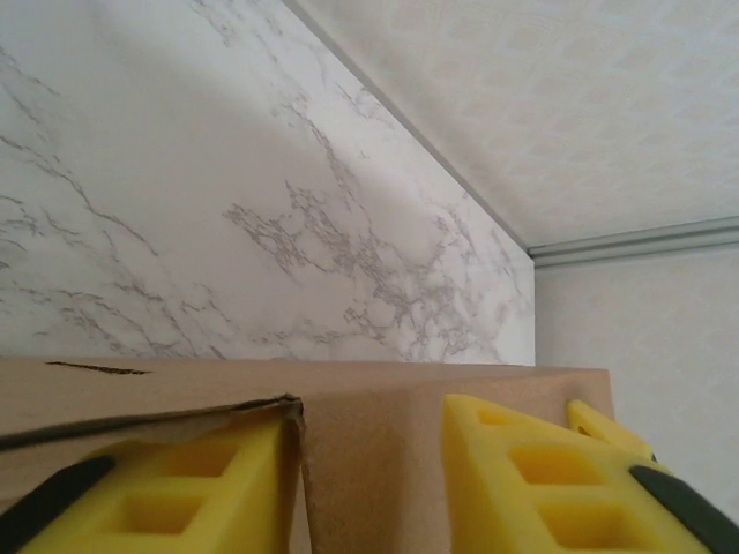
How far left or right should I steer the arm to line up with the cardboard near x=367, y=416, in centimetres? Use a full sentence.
Laterally, the cardboard lies away from the gripper tips by 0.1 cm left.
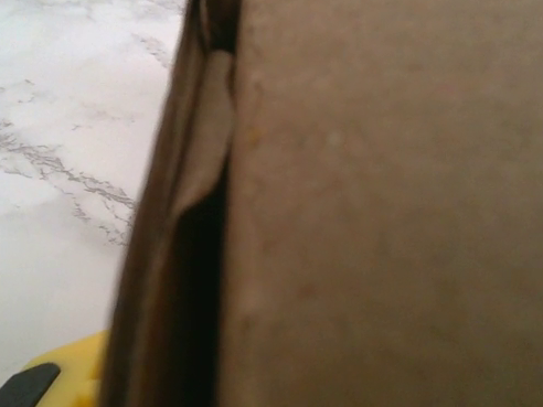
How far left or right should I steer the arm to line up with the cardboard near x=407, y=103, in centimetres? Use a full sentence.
Laterally, the cardboard lies away from the gripper tips by 2.4 cm right.
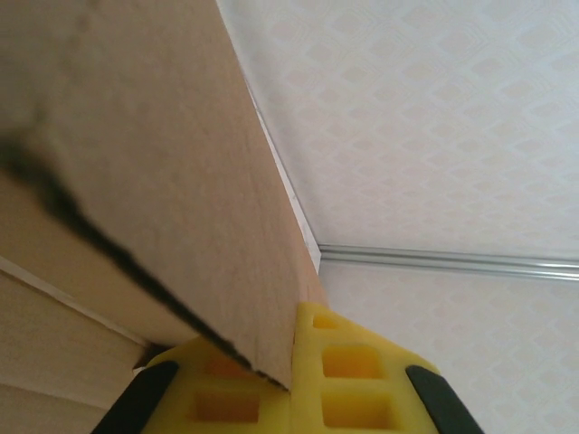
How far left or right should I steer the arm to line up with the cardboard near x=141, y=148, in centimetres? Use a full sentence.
Laterally, the cardboard near x=141, y=148 lies away from the gripper tips by 2.1 cm left.
